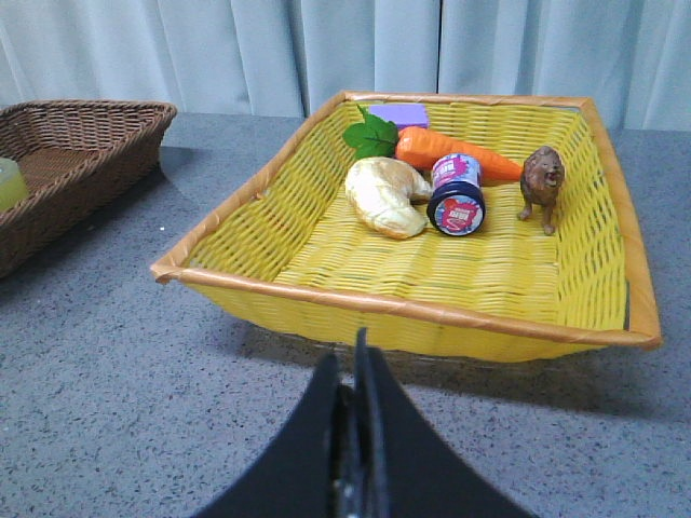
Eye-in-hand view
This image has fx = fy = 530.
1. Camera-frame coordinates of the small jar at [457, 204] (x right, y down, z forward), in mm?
(98, -36, 451)
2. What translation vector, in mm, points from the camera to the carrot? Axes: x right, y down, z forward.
(77, -97, 514)
